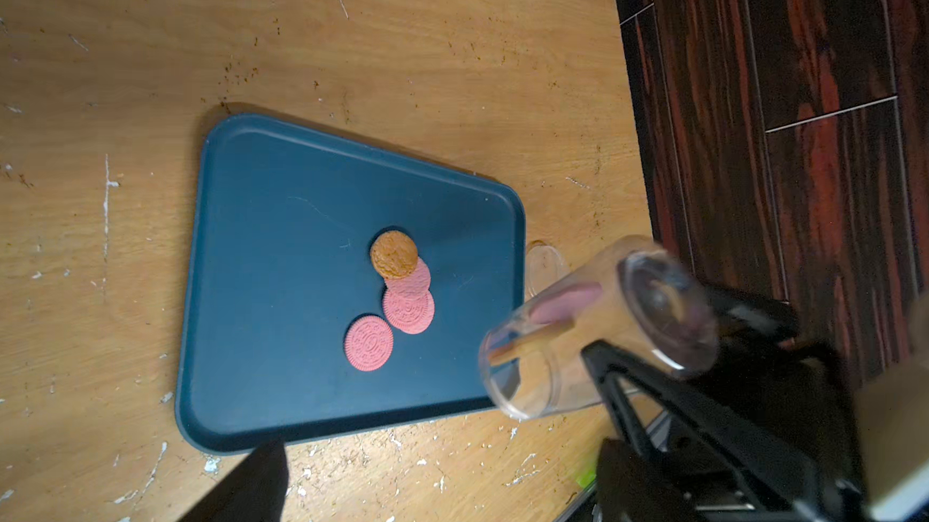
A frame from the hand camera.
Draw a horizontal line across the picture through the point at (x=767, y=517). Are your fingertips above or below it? above
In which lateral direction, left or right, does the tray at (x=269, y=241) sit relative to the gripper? left
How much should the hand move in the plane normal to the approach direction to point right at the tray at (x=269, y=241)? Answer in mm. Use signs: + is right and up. -123, -24
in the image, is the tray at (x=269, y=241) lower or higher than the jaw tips higher
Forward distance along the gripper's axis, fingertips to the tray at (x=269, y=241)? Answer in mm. 181
